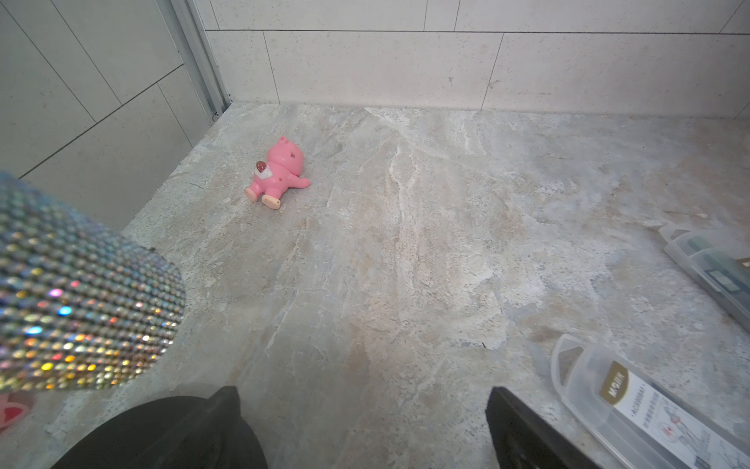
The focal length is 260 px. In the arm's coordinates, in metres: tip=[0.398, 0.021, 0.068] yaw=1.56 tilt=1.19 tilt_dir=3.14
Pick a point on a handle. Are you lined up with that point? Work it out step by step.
Handle: at (568, 342)
Where the gripper would land if it went straight down: (366, 425)
Gap right in the image ≈ 0.127 m
Gap up in the image ≈ 0.040 m
Image right, in the arm's axes = (cos(yaw), sin(yaw)) = (cos(1.56), sin(1.56)) = (0.011, 1.000)
Image up, in the arm's axes = (-sin(yaw), cos(yaw)) = (-1.000, 0.011)
Move = gap right × image right + gap up × image up = 0.127 × (0.011, 1.000) + 0.040 × (-1.000, 0.011) = (-0.039, 0.127) m
New position = tip + move = (0.398, 0.021) + (-0.039, 0.127) = (0.359, 0.148) m
Distance to move = √((-0.039)² + 0.127²) = 0.133 m
Lined up (within 0.02 m)? 0.133 ≥ 0.02, so no
